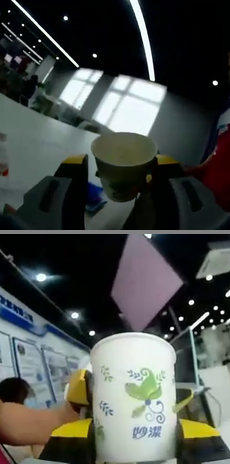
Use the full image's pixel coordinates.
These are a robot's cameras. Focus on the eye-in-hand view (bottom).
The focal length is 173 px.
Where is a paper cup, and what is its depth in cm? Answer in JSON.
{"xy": [134, 397], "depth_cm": 9.6}
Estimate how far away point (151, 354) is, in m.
0.107
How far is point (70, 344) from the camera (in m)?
4.046
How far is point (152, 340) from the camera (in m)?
0.109
